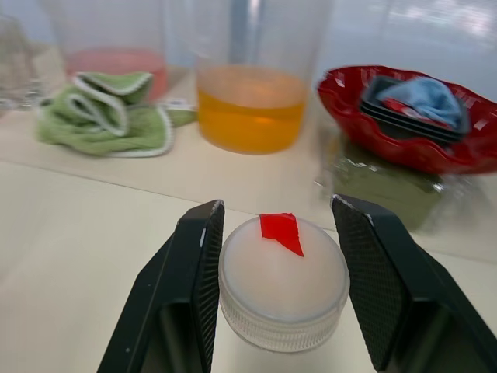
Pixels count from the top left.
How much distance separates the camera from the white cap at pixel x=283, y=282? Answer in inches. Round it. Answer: 3
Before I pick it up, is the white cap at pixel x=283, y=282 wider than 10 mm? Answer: Yes
